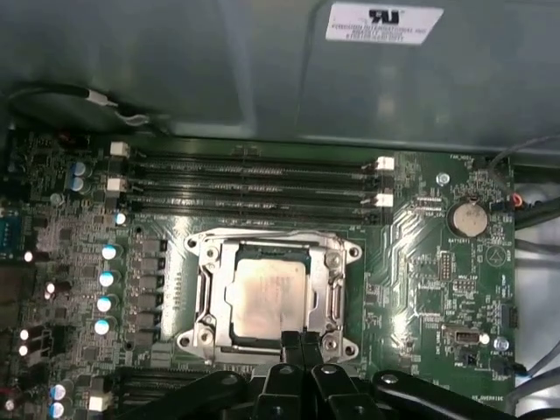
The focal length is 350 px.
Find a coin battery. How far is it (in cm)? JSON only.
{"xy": [467, 219], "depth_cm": 19.9}
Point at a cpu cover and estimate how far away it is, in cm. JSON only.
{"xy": [210, 268], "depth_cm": 19.8}
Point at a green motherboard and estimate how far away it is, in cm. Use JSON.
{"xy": [437, 288], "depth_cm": 20.1}
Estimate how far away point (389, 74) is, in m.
0.127
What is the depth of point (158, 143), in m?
0.206
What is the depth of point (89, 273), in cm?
19.9
